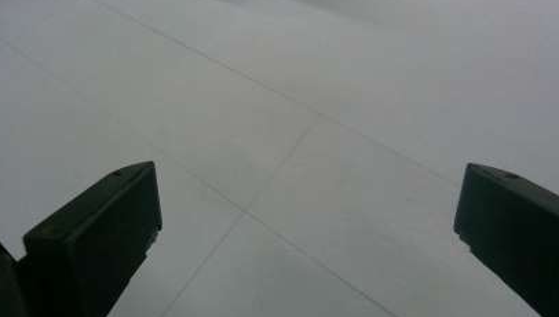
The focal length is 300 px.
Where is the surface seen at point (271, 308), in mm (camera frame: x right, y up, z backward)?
(-4, -84, -169)

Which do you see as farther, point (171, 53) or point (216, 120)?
point (171, 53)

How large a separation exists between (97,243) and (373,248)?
156mm

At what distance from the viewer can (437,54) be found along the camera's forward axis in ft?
0.821

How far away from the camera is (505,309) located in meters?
0.161

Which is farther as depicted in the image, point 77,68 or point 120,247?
point 77,68

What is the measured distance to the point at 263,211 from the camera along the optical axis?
19.6 centimetres

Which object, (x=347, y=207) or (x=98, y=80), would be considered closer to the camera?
(x=347, y=207)

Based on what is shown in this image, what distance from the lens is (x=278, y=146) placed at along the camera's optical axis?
21.8 centimetres

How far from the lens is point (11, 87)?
0.264 m

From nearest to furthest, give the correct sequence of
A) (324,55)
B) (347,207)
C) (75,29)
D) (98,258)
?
(98,258) → (347,207) → (324,55) → (75,29)

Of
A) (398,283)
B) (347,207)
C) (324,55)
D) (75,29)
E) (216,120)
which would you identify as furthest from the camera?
(75,29)

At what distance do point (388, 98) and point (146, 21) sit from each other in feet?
0.800

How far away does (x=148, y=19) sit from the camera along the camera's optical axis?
0.297 metres

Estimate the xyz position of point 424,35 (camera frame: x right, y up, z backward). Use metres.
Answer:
(0.128, 0.109, -0.262)

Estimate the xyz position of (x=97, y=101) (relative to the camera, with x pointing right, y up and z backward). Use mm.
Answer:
(-154, 48, -250)

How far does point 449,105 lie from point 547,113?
67mm

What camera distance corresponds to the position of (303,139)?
0.219 metres

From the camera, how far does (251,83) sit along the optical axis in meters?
0.248

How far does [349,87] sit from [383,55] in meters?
0.047

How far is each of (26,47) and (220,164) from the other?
244mm

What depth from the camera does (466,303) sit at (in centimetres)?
16.3

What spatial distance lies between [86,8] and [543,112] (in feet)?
1.401
